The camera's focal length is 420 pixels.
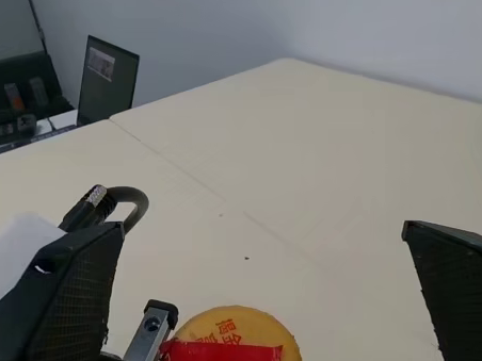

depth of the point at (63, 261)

72 millimeters

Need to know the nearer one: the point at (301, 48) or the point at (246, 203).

the point at (246, 203)

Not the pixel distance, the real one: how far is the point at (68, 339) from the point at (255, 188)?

394 millimeters

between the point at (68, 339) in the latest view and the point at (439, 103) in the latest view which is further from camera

the point at (439, 103) in the latest view

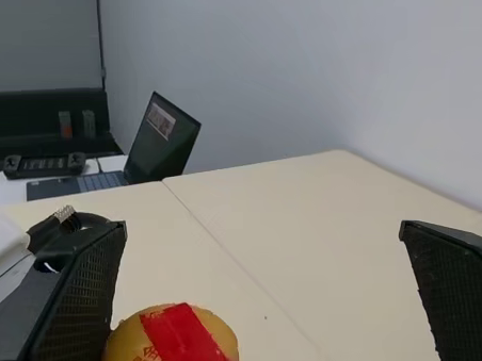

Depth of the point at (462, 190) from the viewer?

674 millimeters

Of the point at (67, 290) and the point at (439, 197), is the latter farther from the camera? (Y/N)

Y

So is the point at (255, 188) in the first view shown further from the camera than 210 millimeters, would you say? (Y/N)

Y

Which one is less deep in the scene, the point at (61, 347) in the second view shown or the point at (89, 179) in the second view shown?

the point at (61, 347) in the second view shown

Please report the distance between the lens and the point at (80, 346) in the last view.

72 millimeters

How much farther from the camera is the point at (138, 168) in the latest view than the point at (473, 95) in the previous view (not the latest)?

386 millimeters

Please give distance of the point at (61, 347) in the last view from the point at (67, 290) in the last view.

9 millimeters

